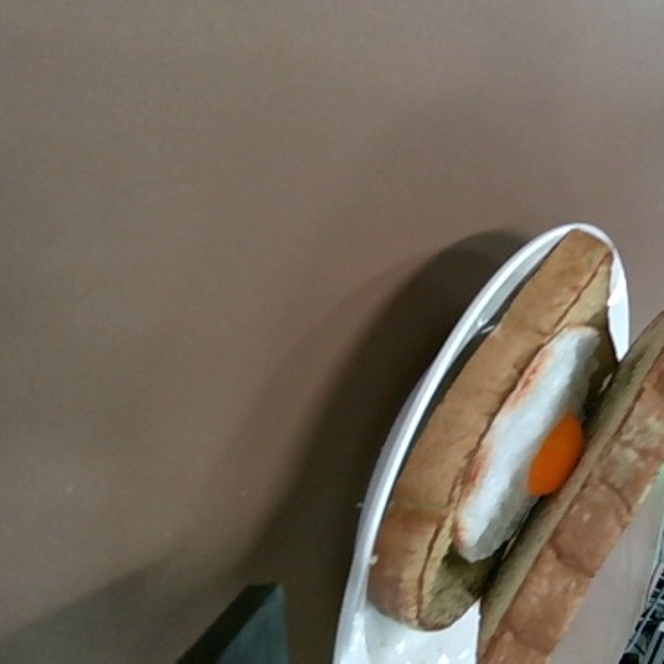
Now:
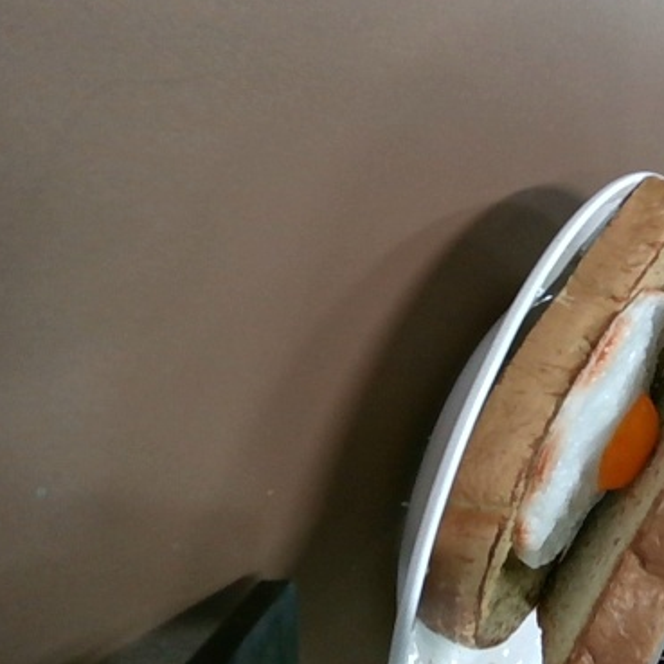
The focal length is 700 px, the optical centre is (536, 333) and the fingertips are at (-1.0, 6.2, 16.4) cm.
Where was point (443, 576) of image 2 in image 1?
[389, 566]
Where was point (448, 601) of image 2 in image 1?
[394, 587]
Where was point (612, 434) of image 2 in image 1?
[539, 448]
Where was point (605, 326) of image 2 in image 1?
[531, 357]
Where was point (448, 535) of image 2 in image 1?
[395, 531]
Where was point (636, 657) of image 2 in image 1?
[549, 635]
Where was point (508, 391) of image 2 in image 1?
[448, 410]
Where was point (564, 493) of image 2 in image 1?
[495, 497]
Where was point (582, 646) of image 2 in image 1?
[505, 625]
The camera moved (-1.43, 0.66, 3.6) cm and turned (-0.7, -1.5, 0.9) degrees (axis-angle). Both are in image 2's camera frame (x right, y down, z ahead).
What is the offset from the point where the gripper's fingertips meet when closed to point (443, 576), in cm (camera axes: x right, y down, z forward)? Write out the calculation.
In image 1: (389, 566)
Lens distortion: small
Without the rotation = (389, 566) rotated by (0.7, 1.5, -0.9) degrees = (412, 558)
Disparity in x = 412 - 443 = -31 px
Pixels from centre = 412 - 536 = -124 px
Depth = (focal length × move right - pixels from centre × move ahead) / disparity = (700 × (-1.43) - (-124) × 3.6) / (-31) = (-1001 - (-446.4)) / (-31) = -554.6 / (-31) = 17.9 cm
Right of the camera = (x - centre x) × depth / focal length = (443 - 536) × 17.9 / 700 = -2.4 cm
Down from the camera = (y - centre y) × depth / focal length = (576 - 333) × 17.9 / 700 = 6.2 cm
From the fingertips = (right, down, depth) - fingertips = (-2.4, 6.2, 17.9) - (-1.0, 6.2, 16.4) = (-1.4, 0.0, 1.5) cm
Between the fingers? maybe
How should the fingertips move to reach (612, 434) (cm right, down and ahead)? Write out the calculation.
In image 1: (539, 448)
Lens distortion: small
Without the rotation = (539, 448) rotated by (0.7, 1.5, -0.9) degrees = (559, 439)
Disparity in x = 559 - 612 = -53 px
Pixels from centre = 559 - 536 = 23 px
Depth = (focal length × move right - pixels from centre × move ahead) / disparity = (700 × (-1.43) - 23 × 3.6) / (-53) = (-1001 - 82.8) / (-53) = -1083.8 / (-53) = 20.4 cm
Right of the camera = (x - centre x) × depth / focal length = (612 - 536) × 20.4 / 700 = 2.2 cm
Down from the camera = (y - centre y) × depth / focal length = (434 - 333) × 20.4 / 700 = 2.9 cm
From the fingertips = (right, down, depth) - fingertips = (2.2, 2.9, 20.4) - (-1.0, 6.2, 16.4) = (3.2, -3.3, 4.0) cm
Between the fingers? no
